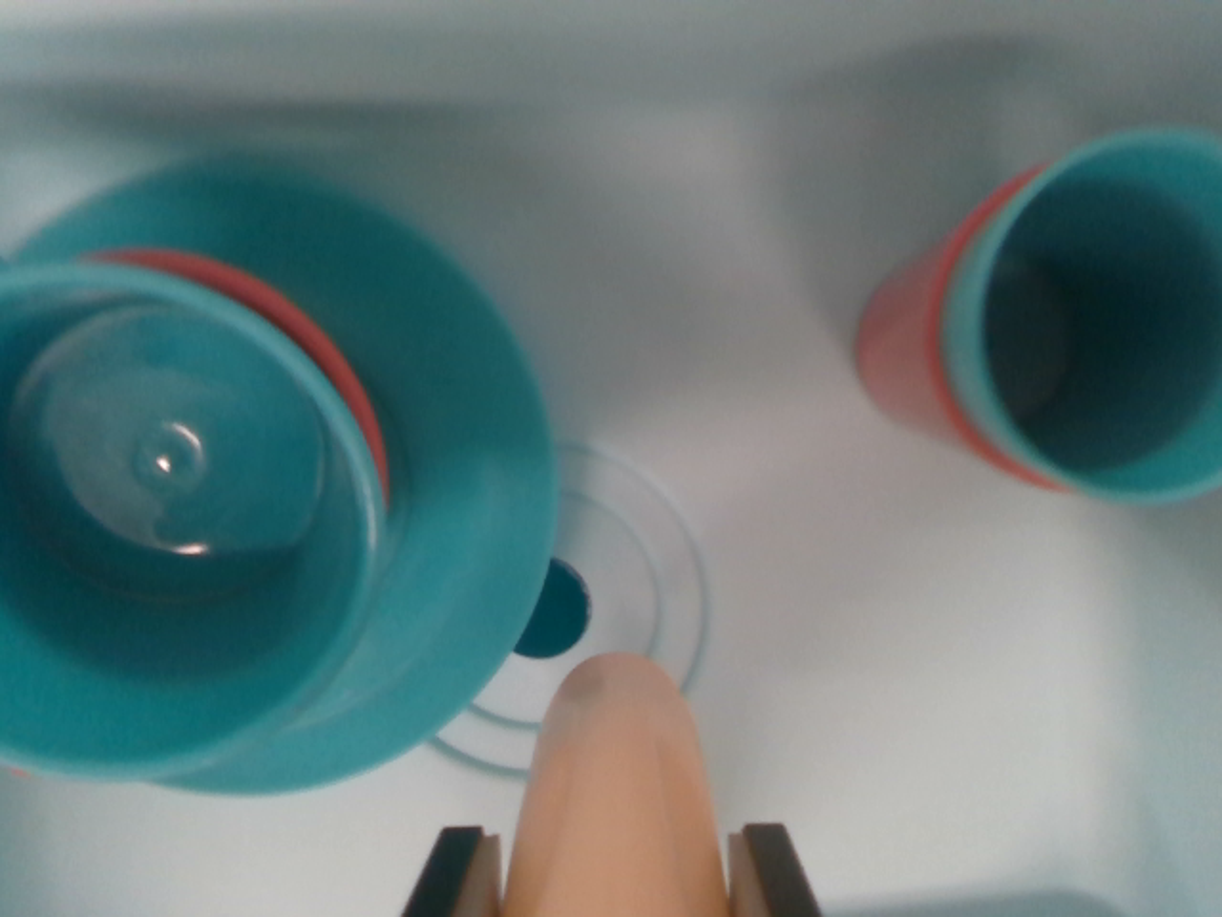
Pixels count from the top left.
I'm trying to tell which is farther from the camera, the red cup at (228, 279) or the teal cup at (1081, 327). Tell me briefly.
That would be the teal cup.
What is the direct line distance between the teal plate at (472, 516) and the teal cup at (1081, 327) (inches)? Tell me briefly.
The distance is about 3.9 in.
